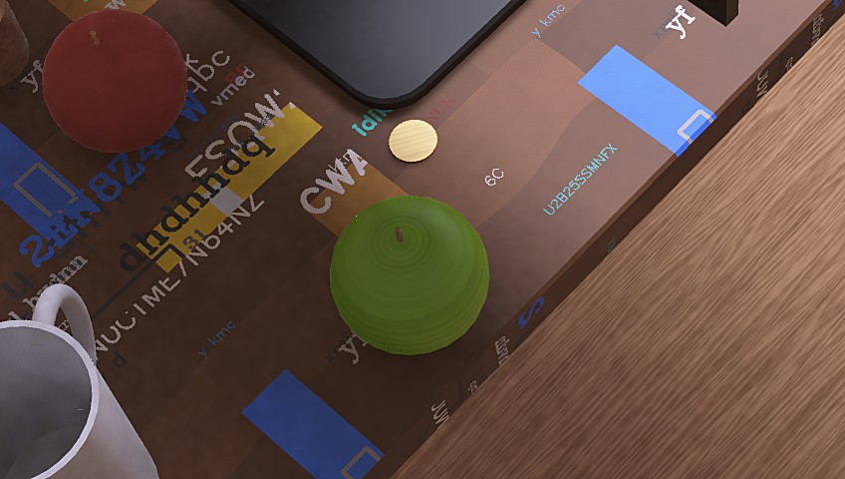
> The coin at 413,141: less than 2 m from camera? Yes or no?
Yes
> Tell me: the point at 834,400 or the point at 617,142, which is nearer the camera?
The point at 617,142
> how far apart the mug at 62,401 and the coin at 413,141
Use meters.
0.217 m
